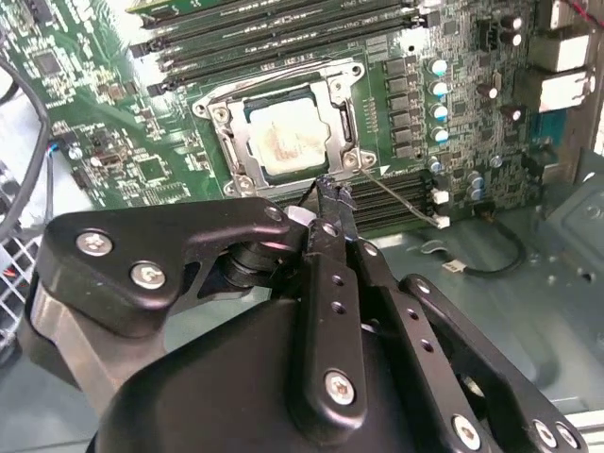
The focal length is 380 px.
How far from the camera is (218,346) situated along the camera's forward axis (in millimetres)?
67

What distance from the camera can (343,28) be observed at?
20.1 centimetres

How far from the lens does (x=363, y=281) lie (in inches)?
4.27

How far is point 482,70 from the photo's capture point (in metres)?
0.214

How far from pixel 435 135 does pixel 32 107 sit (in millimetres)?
252

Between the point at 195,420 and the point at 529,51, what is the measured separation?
0.796ft

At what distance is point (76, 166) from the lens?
241 millimetres

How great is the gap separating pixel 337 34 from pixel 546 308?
18.5 centimetres

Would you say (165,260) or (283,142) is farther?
(283,142)

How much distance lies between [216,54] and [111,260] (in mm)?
169

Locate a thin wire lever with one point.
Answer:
(409, 207)

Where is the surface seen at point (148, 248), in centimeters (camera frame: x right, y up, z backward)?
(-3.1, -0.5, -7.6)

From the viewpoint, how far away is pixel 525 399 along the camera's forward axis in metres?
0.084

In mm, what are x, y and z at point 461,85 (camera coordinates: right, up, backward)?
(94, 82, -218)

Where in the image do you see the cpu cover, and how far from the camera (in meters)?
[343, 124], 0.224 meters

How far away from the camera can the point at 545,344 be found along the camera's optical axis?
0.597ft

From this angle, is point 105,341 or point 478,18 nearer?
point 105,341

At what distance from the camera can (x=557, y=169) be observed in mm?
221

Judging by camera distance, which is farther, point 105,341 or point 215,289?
point 215,289
